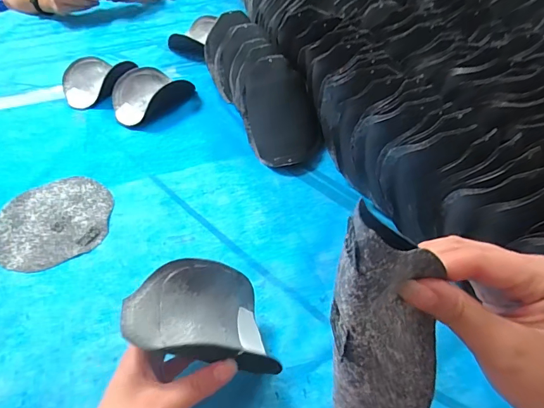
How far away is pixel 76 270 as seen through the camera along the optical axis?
0.46 meters

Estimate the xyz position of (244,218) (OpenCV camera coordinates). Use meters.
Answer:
(-0.034, 0.017, 0.505)

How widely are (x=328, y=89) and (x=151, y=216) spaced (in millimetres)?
270

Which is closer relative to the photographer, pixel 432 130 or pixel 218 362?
pixel 218 362

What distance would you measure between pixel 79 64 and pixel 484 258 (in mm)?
730

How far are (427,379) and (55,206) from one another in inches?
18.78

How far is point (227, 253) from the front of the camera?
468 millimetres

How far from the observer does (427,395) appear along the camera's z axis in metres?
0.23

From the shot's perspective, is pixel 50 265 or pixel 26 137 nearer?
pixel 50 265

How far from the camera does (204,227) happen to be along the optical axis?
1.627 ft

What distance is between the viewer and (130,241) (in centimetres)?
48.1

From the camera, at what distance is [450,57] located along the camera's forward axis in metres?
0.50

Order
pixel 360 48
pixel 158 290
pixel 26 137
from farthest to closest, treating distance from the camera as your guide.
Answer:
pixel 26 137
pixel 360 48
pixel 158 290

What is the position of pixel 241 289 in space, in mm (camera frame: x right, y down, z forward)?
(-28, 79, 383)

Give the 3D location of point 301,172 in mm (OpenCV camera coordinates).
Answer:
(39, -43, 562)

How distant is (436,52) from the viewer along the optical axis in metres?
0.52

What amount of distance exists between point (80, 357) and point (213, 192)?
0.24 m

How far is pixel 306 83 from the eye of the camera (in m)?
0.58

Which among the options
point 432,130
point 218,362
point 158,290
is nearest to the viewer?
point 218,362

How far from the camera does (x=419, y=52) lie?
0.53m

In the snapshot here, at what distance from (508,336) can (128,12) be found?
102.5 centimetres

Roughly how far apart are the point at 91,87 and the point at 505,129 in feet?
2.05

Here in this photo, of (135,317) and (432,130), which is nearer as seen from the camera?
(135,317)
